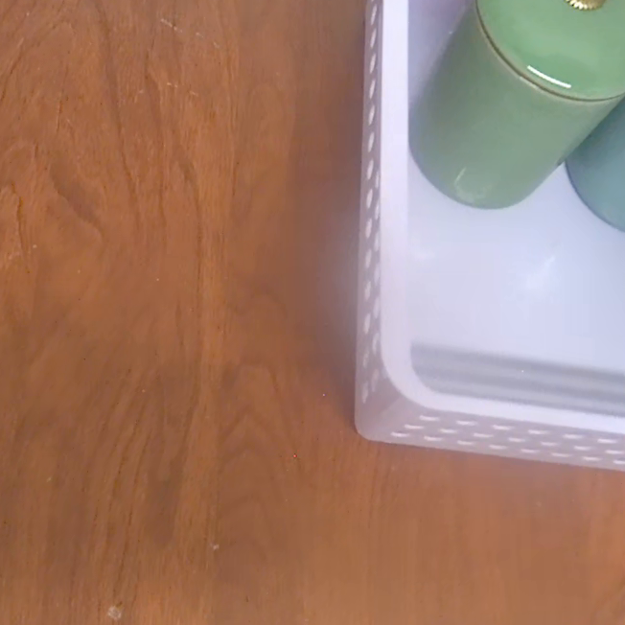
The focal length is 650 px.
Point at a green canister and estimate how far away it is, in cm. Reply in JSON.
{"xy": [544, 56], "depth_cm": 25.9}
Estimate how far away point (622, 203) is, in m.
0.333
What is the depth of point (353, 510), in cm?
28.0
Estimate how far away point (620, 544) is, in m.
0.297
